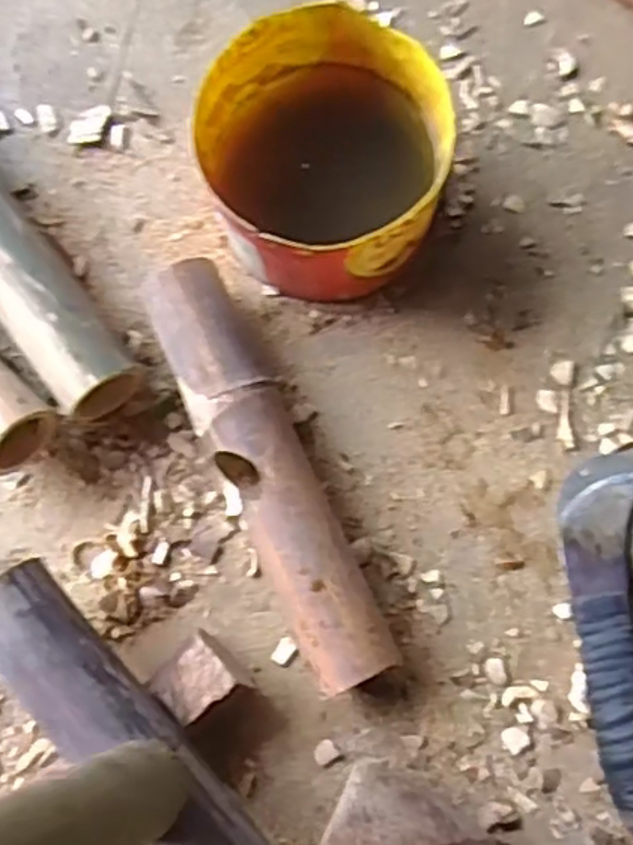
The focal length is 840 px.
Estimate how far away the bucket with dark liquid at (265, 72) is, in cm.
53.5
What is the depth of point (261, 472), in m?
0.502
